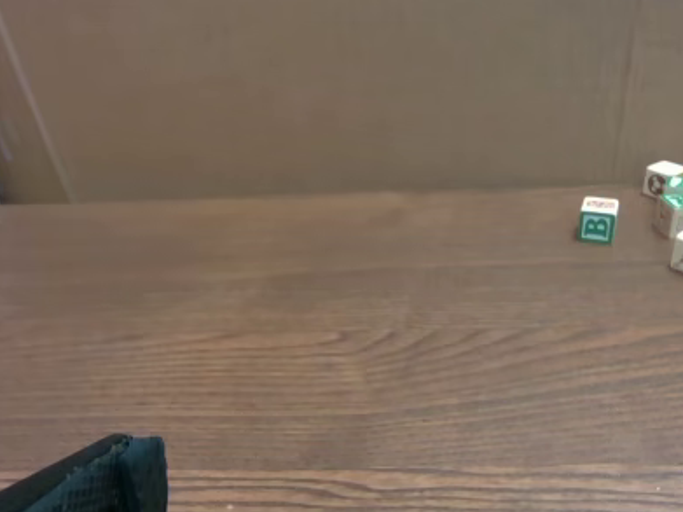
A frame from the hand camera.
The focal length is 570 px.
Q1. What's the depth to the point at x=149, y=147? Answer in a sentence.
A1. Relative to the camera, the point at x=149, y=147 sits at a depth of 66.9 cm.

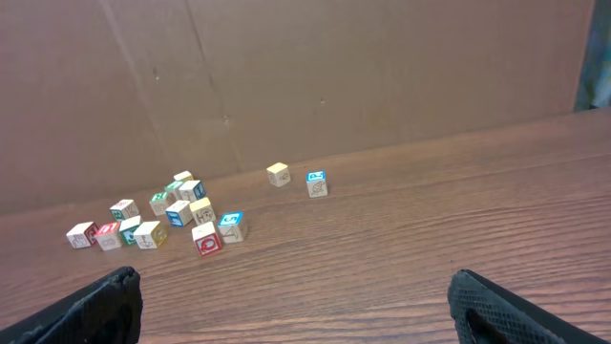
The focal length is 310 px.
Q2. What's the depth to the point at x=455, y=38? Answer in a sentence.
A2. Relative to the camera, the point at x=455, y=38 sits at a depth of 52.0 cm.

